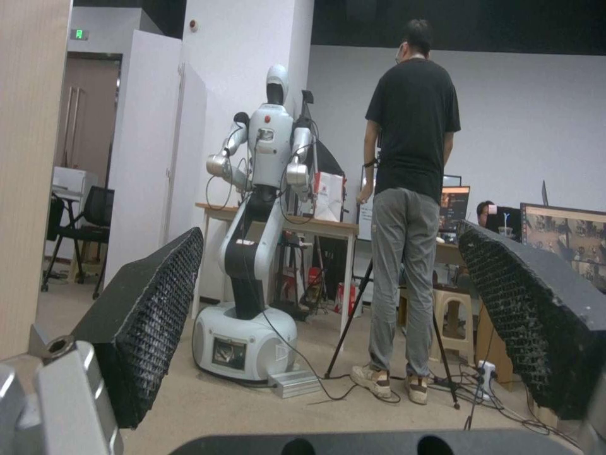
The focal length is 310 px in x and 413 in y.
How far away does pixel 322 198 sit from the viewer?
6.928 ft

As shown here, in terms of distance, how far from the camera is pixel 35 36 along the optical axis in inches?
53.26

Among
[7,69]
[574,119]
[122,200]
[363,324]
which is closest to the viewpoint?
[7,69]

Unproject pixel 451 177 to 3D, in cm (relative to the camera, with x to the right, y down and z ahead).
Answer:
(204.4, -53.9, 426.6)

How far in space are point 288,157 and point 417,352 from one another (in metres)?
1.046

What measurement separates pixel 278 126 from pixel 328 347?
1.148 m

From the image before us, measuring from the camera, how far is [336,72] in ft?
15.656

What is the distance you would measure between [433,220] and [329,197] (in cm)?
77.4

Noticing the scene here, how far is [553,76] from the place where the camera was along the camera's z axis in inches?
163.61

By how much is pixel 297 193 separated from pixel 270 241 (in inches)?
11.21

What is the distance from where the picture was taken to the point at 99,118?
4504mm

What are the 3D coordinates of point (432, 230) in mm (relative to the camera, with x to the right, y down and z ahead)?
(639, 8, 1534)

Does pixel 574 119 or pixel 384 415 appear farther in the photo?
pixel 574 119

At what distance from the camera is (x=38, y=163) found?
1371mm

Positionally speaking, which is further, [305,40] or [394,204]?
[305,40]

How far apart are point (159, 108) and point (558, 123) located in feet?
16.053

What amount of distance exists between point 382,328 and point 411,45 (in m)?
1.154

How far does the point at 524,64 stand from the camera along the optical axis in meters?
4.240

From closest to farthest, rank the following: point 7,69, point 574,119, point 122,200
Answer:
point 7,69
point 122,200
point 574,119

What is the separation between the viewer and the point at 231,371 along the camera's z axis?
56.12 inches

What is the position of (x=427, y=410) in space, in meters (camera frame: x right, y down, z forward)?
(0.574, 0.638, 1.431)

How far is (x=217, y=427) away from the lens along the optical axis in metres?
1.085

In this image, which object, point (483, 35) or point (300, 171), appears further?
point (483, 35)
